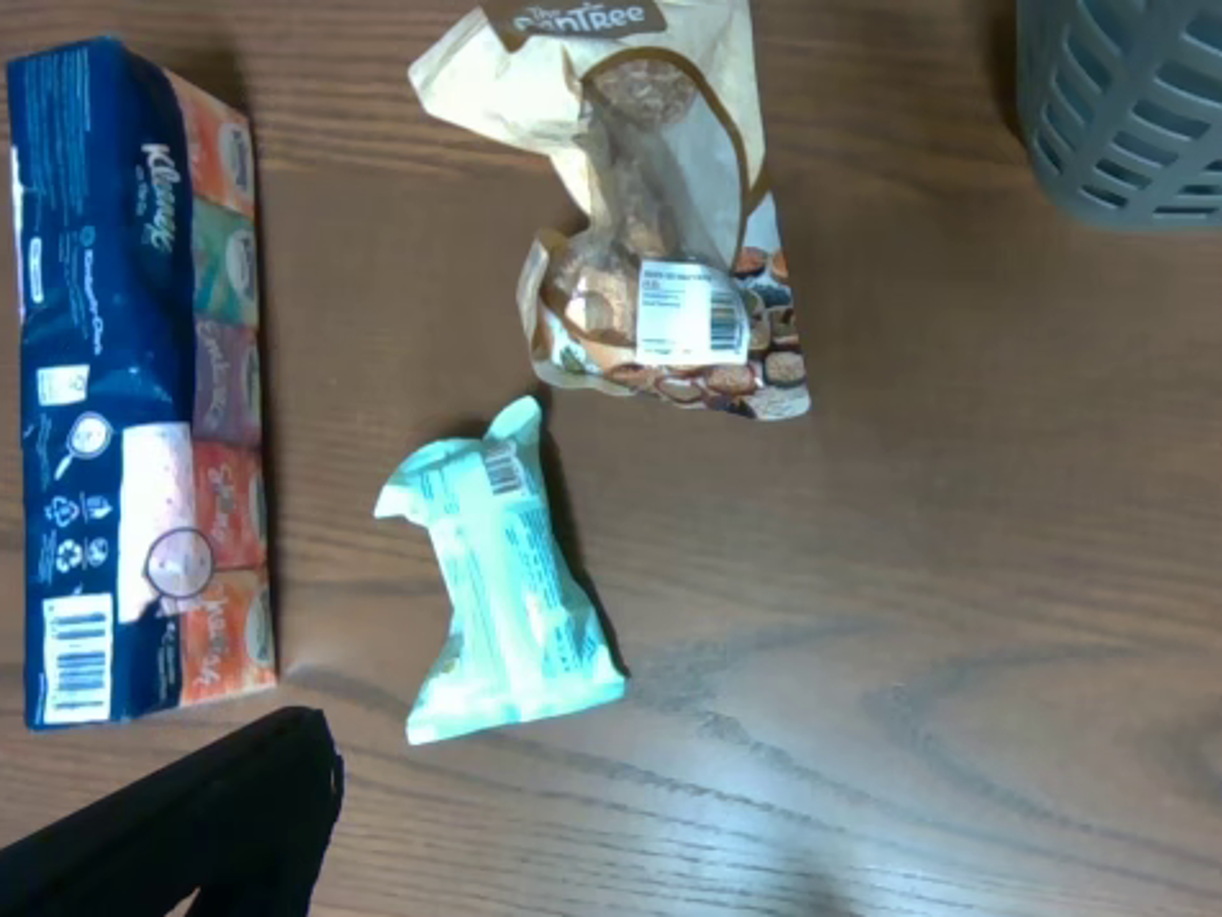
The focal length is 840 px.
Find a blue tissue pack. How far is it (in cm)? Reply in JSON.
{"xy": [127, 386], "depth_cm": 31.6}
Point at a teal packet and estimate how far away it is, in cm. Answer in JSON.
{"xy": [501, 579], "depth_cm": 32.1}
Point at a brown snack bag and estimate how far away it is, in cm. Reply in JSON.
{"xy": [650, 258], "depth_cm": 32.6}
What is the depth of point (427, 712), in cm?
32.9
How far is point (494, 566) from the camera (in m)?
0.321
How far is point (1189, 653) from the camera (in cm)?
33.0
